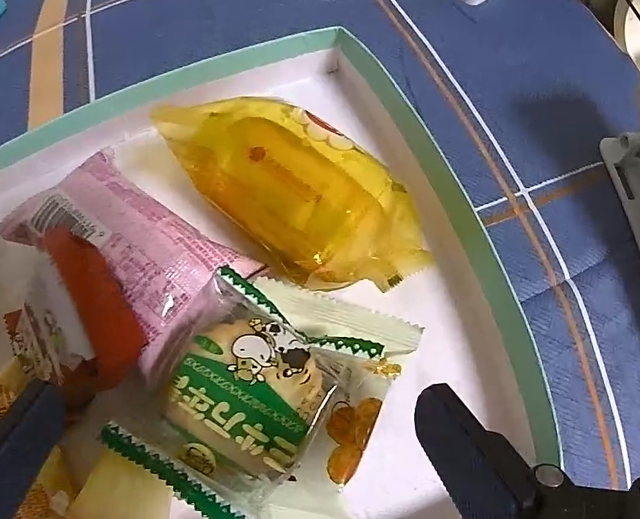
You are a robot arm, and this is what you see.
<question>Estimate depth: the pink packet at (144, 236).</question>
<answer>142 millimetres.</answer>
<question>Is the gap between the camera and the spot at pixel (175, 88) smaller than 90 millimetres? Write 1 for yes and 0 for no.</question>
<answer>0</answer>
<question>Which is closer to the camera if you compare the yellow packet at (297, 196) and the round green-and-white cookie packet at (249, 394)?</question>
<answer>The round green-and-white cookie packet.</answer>
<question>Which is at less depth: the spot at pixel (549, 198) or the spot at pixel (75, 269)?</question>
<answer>The spot at pixel (75, 269).</answer>
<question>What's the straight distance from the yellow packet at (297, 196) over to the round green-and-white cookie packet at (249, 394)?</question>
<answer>66 millimetres.</answer>
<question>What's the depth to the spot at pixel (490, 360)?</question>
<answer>160 millimetres.</answer>
